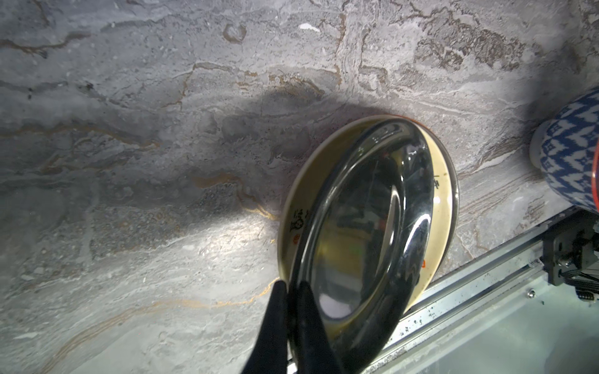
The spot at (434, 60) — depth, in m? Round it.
0.17 metres from the camera.

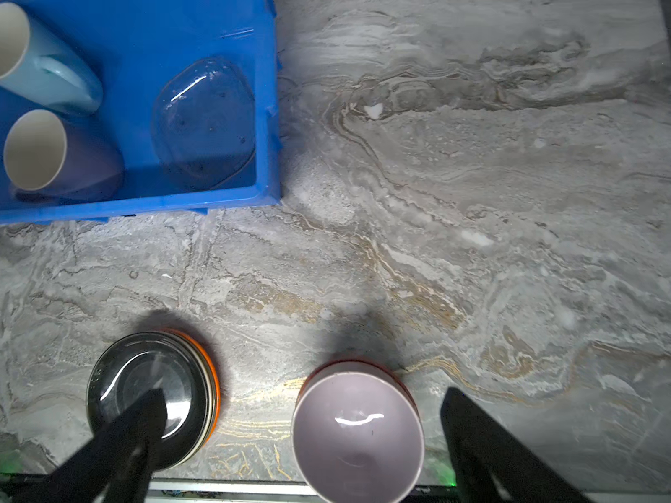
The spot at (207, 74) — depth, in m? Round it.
0.34 metres from the camera.

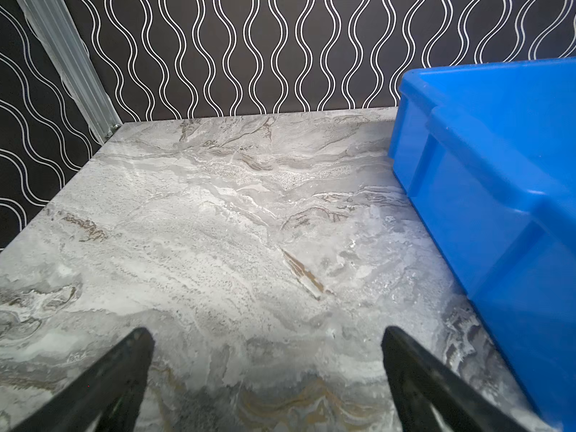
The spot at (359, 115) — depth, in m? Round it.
0.39 metres from the camera.

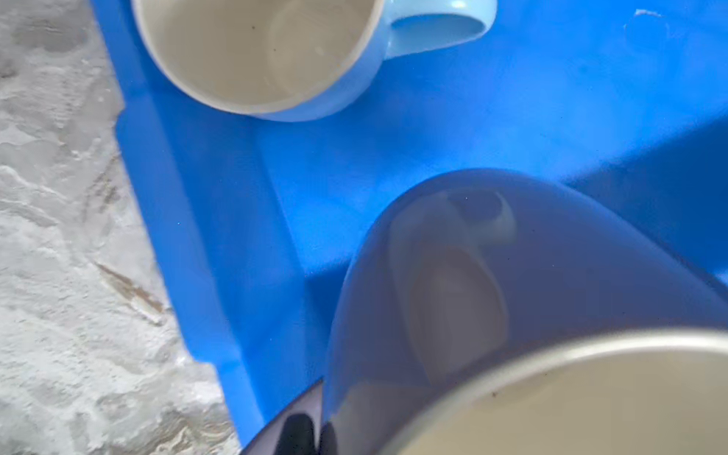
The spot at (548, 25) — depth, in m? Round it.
0.24 metres from the camera.

